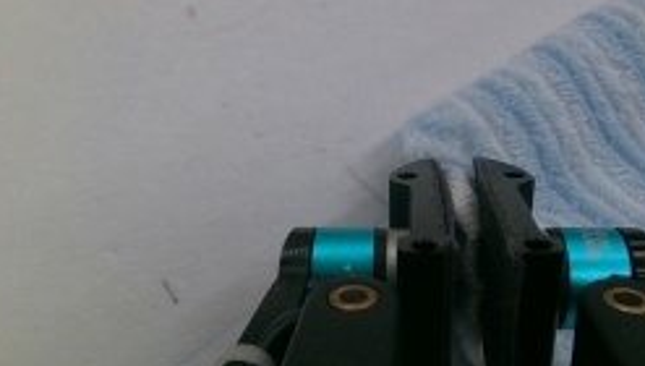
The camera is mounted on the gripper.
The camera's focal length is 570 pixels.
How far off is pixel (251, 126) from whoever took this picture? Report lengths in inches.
It's roughly 5.0 in from the lens.
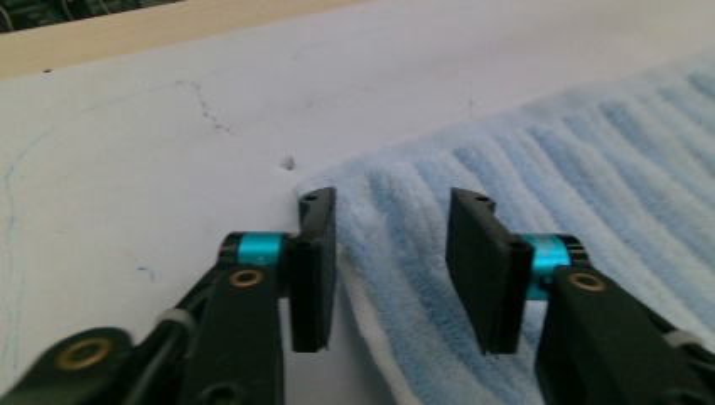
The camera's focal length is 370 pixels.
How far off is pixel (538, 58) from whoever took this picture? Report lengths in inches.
It's roughly 7.2 in from the lens.
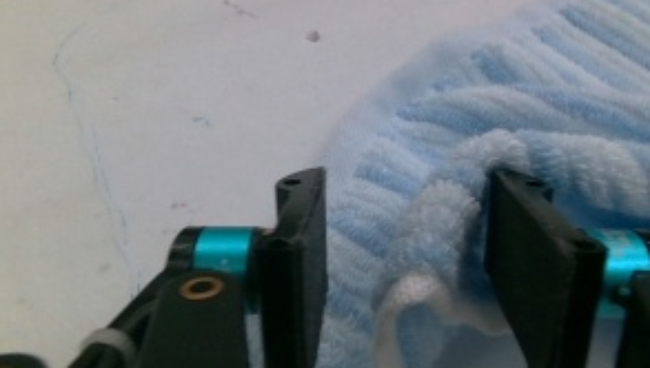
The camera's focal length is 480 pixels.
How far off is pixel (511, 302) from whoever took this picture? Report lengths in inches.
It's roughly 3.4 in from the lens.
